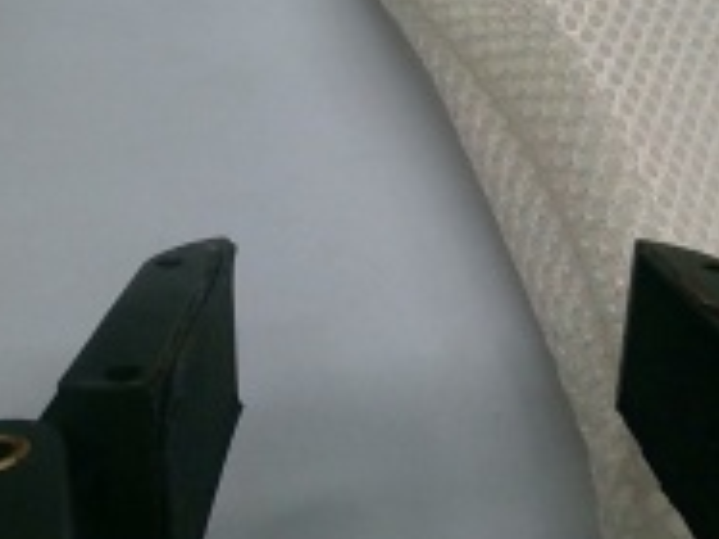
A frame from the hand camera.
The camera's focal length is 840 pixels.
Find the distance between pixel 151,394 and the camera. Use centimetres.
7 cm
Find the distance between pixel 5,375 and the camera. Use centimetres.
14 cm
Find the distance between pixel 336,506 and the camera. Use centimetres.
13 cm
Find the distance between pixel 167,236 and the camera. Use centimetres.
16 cm
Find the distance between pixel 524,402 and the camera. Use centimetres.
14 cm
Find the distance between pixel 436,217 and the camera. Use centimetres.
16 cm
